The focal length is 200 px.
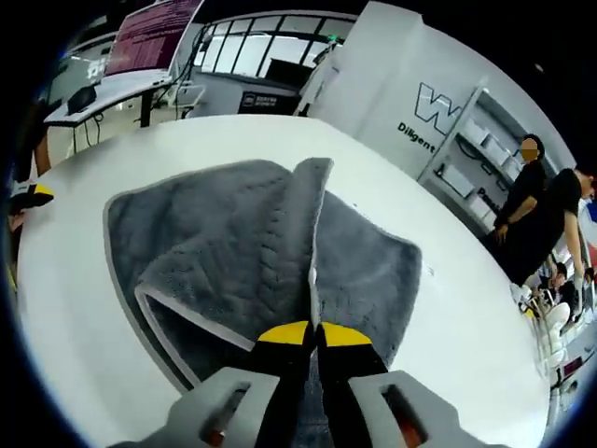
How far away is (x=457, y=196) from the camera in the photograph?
5.242 feet

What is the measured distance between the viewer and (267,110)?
77.18 inches

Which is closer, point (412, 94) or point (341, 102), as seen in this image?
point (412, 94)

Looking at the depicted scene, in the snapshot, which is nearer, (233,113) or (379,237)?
(379,237)

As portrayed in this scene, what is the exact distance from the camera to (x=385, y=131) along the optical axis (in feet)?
6.94

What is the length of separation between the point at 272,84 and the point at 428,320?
2497mm

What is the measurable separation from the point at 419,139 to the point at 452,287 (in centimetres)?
228.9

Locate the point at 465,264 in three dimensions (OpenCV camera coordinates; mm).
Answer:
(444, 91, 430)

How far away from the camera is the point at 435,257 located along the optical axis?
0.38 meters

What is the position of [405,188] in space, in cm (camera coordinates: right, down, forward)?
(33.5, -15.8, 62.9)

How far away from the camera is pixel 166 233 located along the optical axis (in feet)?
0.57

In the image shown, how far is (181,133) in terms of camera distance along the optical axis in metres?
0.35

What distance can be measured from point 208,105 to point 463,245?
8.570 ft

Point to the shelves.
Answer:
[476,168]

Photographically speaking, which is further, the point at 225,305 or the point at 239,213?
the point at 239,213

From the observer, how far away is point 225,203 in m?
0.24

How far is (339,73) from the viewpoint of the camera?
1.87 meters

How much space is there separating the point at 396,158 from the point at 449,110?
38.61 inches
